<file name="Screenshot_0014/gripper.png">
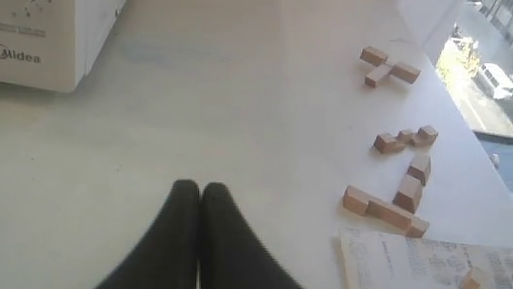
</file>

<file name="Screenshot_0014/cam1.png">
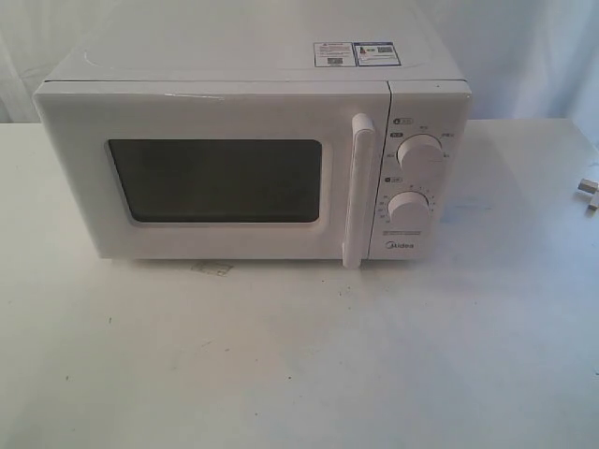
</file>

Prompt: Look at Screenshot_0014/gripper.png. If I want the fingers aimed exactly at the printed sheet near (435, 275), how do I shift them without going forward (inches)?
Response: 5.8 to the right, 5.5 down

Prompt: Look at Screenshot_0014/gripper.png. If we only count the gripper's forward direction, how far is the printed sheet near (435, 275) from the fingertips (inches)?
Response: 5.3

